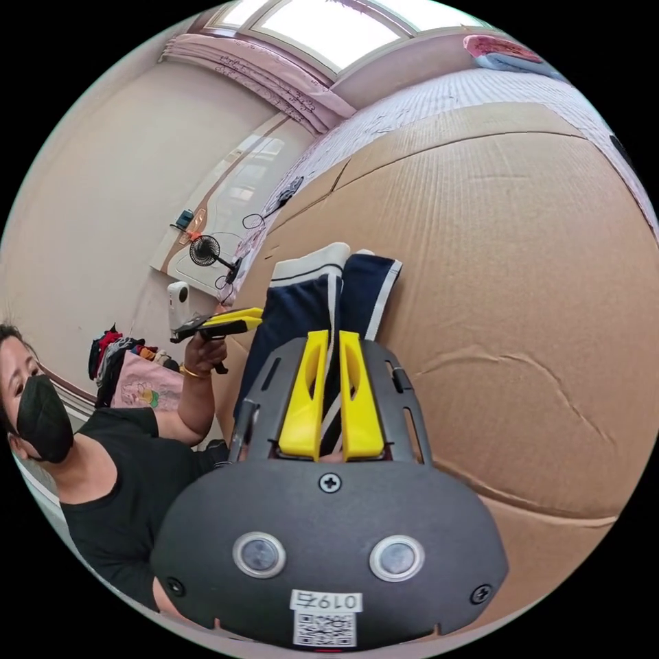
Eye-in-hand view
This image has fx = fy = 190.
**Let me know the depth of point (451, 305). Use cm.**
approx. 21 cm

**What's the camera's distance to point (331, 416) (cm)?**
approx. 24 cm

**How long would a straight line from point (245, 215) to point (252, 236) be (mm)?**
approx. 453 mm

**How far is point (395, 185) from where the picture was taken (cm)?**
approx. 37 cm

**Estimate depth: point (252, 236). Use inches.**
approx. 61 in

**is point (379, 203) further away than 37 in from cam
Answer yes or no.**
no

